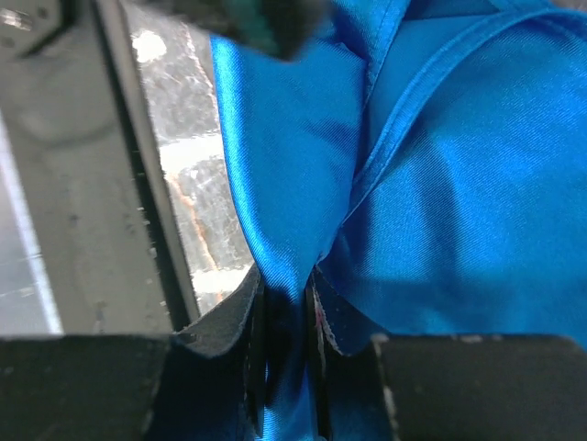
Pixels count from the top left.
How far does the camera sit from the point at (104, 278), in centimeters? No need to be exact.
22 cm
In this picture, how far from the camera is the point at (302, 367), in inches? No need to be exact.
5 in
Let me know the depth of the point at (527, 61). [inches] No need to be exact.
4 in
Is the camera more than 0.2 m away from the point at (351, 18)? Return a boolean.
false
